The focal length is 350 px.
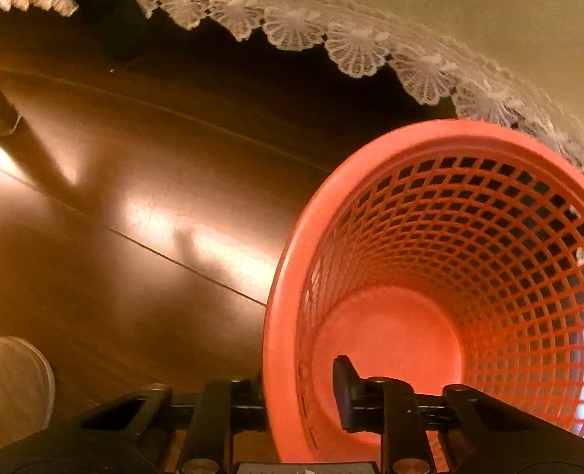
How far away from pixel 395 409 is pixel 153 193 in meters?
0.31

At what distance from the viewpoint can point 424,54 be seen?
0.746 feet

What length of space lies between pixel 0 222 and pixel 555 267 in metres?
0.52

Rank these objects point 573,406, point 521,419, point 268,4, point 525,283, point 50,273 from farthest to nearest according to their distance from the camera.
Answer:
point 50,273
point 268,4
point 525,283
point 573,406
point 521,419

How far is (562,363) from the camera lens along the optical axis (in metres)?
0.16

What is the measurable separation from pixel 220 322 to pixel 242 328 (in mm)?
20

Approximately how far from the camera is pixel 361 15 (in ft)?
0.71

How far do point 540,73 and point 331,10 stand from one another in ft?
0.54

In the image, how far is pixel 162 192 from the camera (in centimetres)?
32.9

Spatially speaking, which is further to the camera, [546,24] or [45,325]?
[45,325]

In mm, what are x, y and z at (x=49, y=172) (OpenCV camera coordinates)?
(-272, -81, 336)

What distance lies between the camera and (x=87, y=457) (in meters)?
0.05

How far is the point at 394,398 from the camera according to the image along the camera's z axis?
0.256 feet

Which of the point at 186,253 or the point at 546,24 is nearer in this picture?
the point at 546,24

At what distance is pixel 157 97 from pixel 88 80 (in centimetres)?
11.2

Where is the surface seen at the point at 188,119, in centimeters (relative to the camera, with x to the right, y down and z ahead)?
(-10.8, -12.6, 35.9)

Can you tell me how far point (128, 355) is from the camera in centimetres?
27.7

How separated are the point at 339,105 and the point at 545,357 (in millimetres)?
304

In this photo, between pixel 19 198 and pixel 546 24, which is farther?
pixel 19 198

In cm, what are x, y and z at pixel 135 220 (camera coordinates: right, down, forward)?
(-14.8, -1.8, 32.1)

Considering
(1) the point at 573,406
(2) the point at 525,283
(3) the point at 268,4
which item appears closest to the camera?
(1) the point at 573,406

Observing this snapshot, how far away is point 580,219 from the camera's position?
0.15m

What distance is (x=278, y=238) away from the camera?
0.32 m
